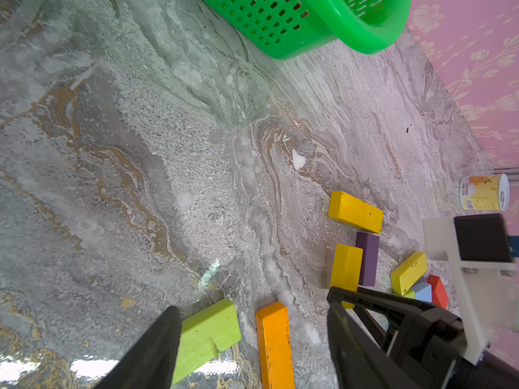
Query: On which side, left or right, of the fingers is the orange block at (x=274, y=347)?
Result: Right.
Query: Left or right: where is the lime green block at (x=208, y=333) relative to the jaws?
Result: Left.
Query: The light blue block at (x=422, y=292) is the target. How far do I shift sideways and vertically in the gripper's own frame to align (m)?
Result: 0.270 m to the right, 0.204 m down.
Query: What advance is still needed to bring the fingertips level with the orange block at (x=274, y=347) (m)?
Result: 0.052 m.
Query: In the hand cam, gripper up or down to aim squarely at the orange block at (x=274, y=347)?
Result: Down.
